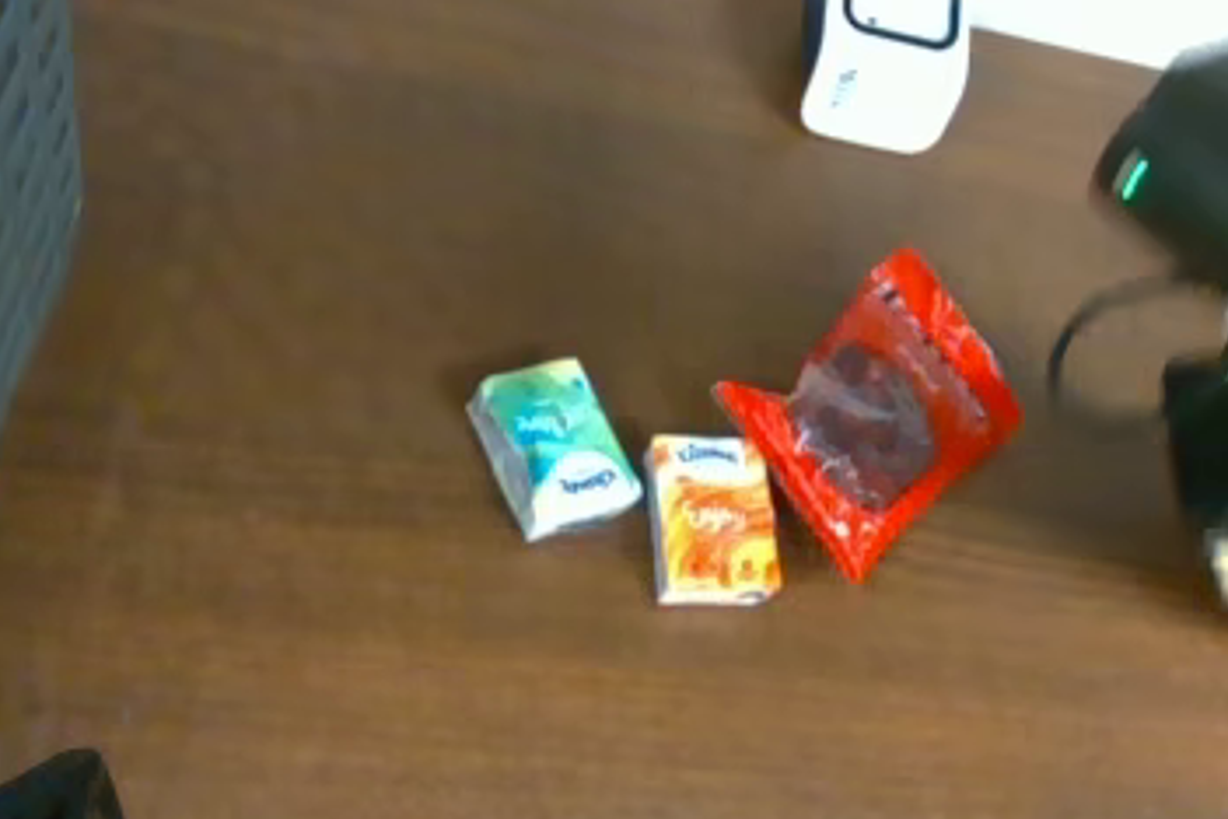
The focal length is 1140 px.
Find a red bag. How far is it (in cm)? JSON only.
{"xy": [893, 418], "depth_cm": 55.4}
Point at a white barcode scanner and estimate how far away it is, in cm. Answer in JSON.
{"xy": [886, 22], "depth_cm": 65.3}
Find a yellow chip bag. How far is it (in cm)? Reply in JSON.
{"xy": [708, 470], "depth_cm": 51.1}
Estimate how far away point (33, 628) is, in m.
0.432
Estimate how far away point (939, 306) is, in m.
0.601
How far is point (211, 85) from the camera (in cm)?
58.5
